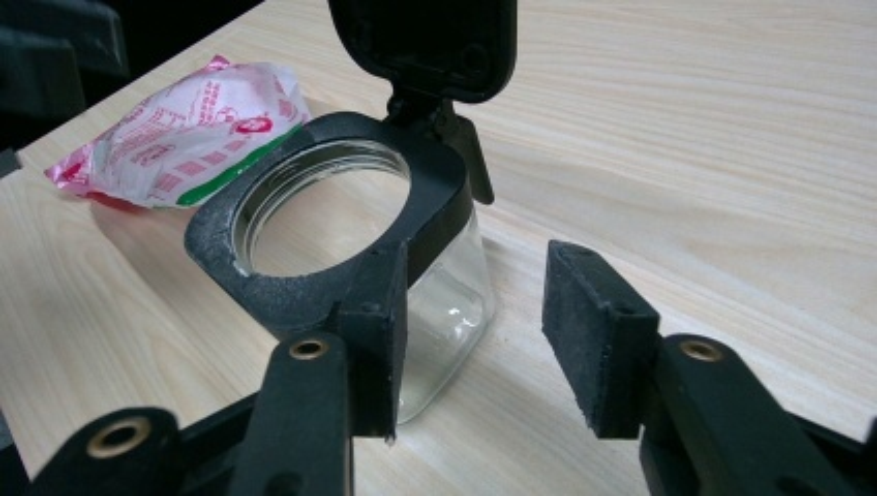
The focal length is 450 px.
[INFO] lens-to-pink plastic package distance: 25 cm
